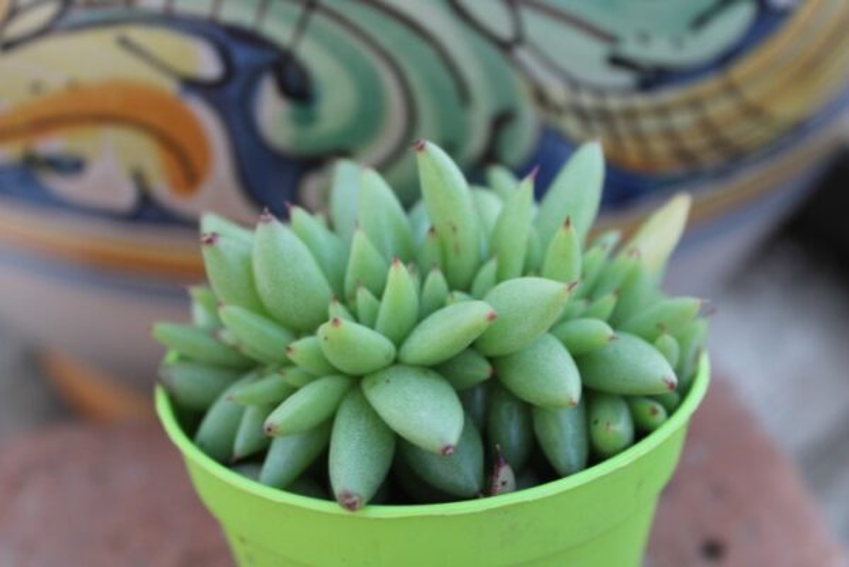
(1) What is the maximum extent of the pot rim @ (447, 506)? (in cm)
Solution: 7.6 centimeters.
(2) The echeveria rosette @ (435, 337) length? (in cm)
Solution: 8.2 centimeters.
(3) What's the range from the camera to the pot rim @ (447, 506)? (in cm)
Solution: 26.3 centimeters.
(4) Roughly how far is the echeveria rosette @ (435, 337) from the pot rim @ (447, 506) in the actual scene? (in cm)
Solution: 2.5 centimeters.
